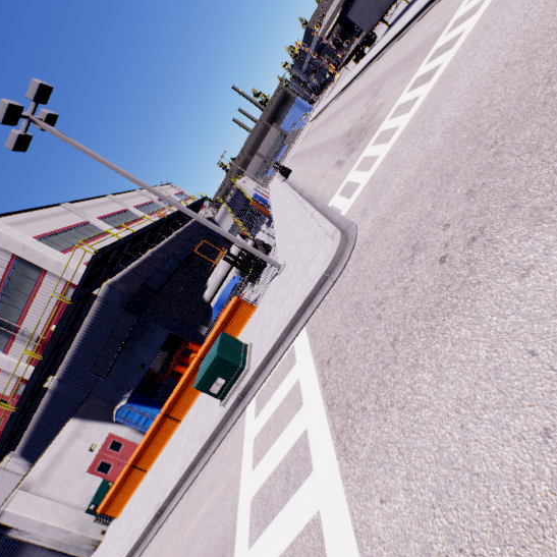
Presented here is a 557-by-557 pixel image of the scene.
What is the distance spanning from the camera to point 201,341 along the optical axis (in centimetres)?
2273

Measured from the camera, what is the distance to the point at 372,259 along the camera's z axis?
6.79 m

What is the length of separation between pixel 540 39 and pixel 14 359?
97.2 feet

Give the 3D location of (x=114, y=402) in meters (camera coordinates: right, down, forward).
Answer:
(-11.57, 8.77, 24.15)

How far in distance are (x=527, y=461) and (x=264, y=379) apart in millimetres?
6819

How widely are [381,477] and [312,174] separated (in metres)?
20.2

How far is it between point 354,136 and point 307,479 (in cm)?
1469

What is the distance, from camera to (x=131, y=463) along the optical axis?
15729 millimetres

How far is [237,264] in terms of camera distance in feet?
58.4

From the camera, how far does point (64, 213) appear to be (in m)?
26.6

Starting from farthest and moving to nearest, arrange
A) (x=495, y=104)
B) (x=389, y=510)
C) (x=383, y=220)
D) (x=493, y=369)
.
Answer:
(x=383, y=220) > (x=495, y=104) > (x=389, y=510) > (x=493, y=369)

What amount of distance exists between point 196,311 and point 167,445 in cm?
1117

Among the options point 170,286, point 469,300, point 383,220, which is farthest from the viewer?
point 170,286

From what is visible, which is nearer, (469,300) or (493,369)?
(493,369)

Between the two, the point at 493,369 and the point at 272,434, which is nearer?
the point at 493,369

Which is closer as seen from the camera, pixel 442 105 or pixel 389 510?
pixel 389 510

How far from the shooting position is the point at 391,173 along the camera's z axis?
8368 mm

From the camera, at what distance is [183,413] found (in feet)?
49.1

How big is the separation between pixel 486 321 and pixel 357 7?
33.3 metres

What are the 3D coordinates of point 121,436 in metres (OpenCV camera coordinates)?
(-10.32, 10.41, 22.57)

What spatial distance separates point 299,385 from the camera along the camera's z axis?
268 inches

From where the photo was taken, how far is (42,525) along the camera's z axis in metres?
16.7

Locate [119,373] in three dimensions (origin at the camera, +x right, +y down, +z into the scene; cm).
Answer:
(-1097, 653, 2354)
